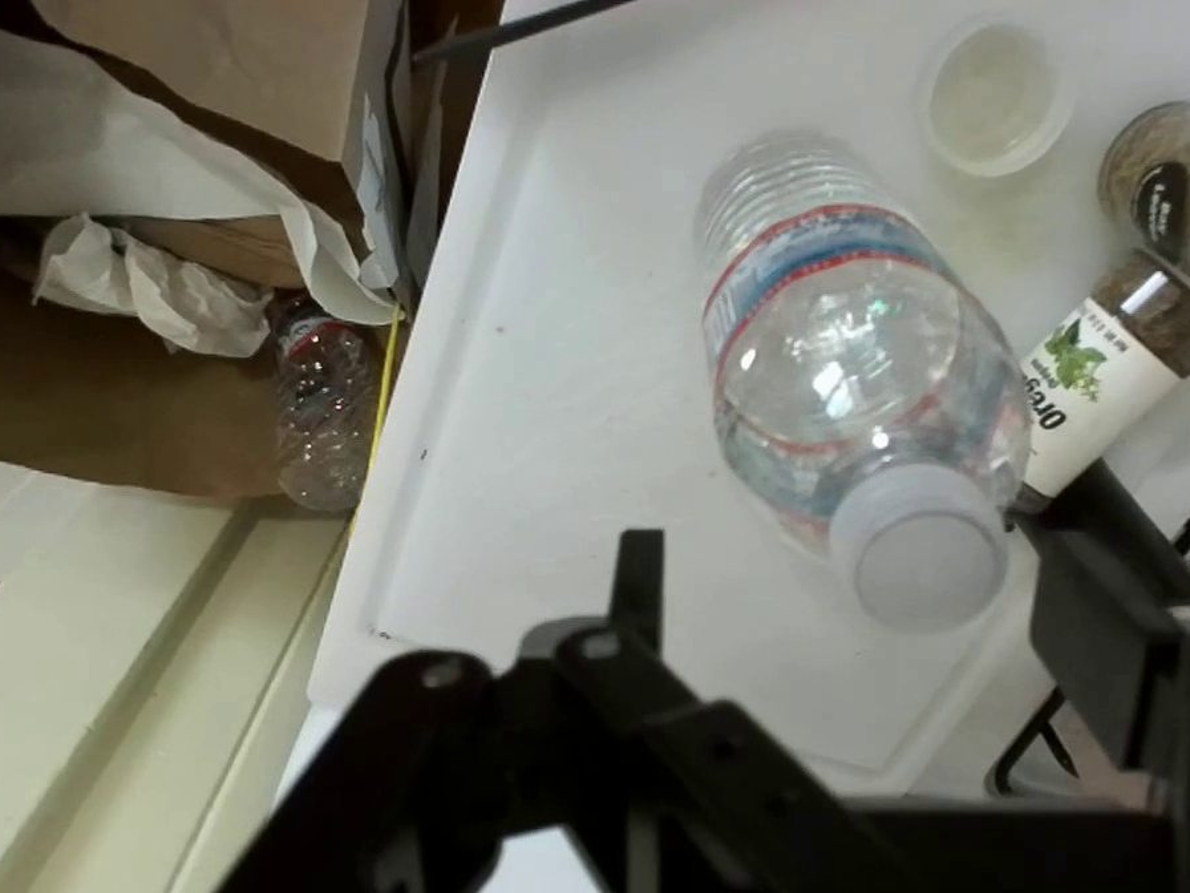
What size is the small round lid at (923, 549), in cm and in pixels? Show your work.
Actual span: about 2.9 cm
Endpoints: (873, 476), (971, 617)
Span in the image = sqrt((971 - 873)^2 + (617 - 476)^2) = 172 px
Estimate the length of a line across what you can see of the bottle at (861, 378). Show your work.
Actual span: about 5.8 cm
Endpoints: (741, 478), (968, 291)
Span in the image = sqrt((968 - 741)^2 + (478 - 291)^2) = 294 px
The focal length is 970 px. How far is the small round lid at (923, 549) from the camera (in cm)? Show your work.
Distance = focal length * actual span / span in the image = 970 * 2.9 / 172 = 16.4 cm
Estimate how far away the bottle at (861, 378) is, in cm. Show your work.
Distance = focal length * actual span / span in the image = 970 * 5.8 / 294 = 19.1 cm
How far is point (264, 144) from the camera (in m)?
0.420
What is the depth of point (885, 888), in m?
0.074
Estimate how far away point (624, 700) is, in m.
0.109
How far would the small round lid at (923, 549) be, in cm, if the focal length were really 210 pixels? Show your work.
Distance = focal length * actual span / span in the image = 210 * 2.9 / 172 = 3.5 cm
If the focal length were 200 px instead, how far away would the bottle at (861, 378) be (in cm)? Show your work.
Distance = focal length * actual span / span in the image = 200 * 5.8 / 294 = 3.9 cm
